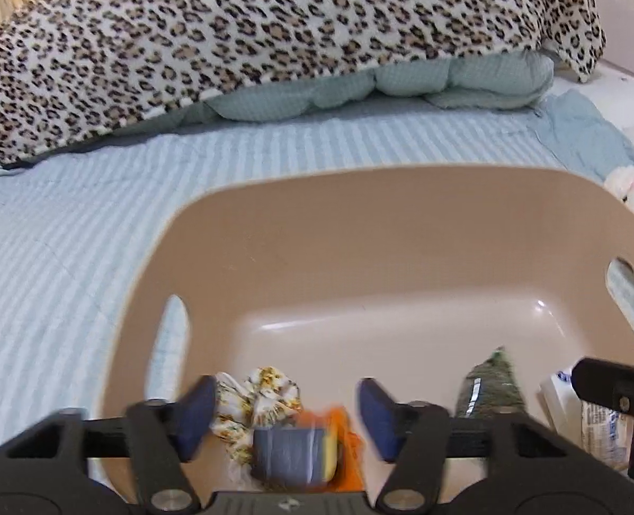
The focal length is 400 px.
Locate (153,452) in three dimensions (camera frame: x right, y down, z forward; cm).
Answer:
(-3.3, 4.0, 6.9)

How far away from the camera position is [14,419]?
0.216 meters

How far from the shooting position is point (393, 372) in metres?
0.258

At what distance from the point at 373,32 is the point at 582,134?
1.268 ft

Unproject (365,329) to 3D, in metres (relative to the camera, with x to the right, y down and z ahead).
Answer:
(0.036, 0.053, 0.286)

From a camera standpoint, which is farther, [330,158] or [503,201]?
[330,158]

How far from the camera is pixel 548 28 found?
0.592 metres

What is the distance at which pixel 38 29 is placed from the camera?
0.506 meters

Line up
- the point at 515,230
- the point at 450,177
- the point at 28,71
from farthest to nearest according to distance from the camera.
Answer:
the point at 28,71
the point at 515,230
the point at 450,177

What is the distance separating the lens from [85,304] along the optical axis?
1.026 feet

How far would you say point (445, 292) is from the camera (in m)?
0.295

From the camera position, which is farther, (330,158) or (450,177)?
(330,158)

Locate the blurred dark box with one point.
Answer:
(294, 453)

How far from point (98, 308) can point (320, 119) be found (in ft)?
1.532

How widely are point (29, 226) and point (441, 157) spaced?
0.565 metres

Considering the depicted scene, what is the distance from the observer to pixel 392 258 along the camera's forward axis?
0.909 feet

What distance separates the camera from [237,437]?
20.7 centimetres

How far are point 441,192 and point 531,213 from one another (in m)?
0.075
